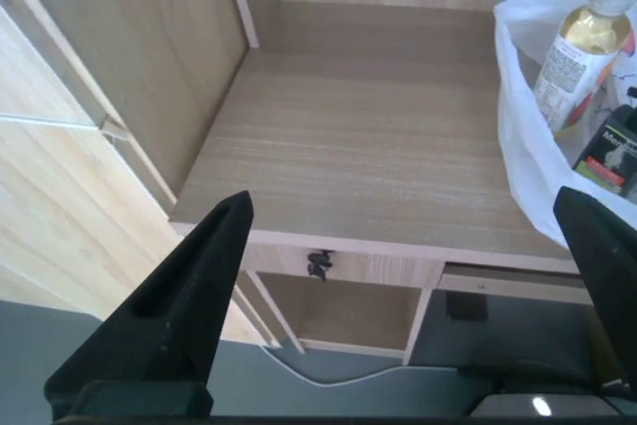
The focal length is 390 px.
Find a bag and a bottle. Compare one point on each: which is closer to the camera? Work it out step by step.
Bag: pixel (529, 18), depth: about 49.0 cm
Bottle: pixel (595, 30), depth: about 39.2 cm
Compare the depths: 39.2 < 49.0
Closer: bottle
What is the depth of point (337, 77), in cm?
56.8
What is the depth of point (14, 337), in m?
1.103
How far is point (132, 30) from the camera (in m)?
0.371
